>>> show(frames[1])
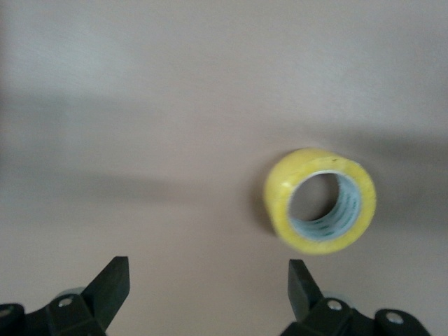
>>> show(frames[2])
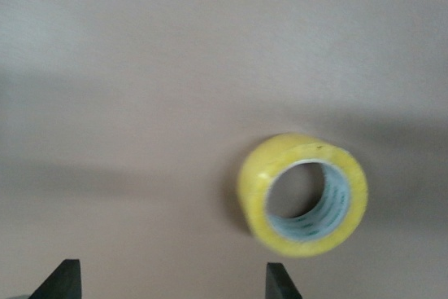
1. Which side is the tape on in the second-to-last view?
Right.
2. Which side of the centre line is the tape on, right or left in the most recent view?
Right.
